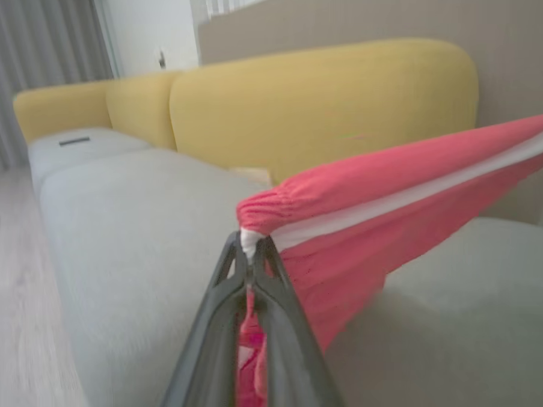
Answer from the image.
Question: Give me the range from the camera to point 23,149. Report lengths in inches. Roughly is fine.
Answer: Around 104 inches.

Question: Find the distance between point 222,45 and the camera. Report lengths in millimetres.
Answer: The camera is 1418 millimetres from point 222,45.

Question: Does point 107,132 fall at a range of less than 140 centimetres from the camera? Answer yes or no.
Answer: no

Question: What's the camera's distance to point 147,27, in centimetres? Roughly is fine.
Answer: Around 197 centimetres.

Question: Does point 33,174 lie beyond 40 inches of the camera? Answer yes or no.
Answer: yes

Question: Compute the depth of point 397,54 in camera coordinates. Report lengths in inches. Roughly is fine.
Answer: Around 23 inches.

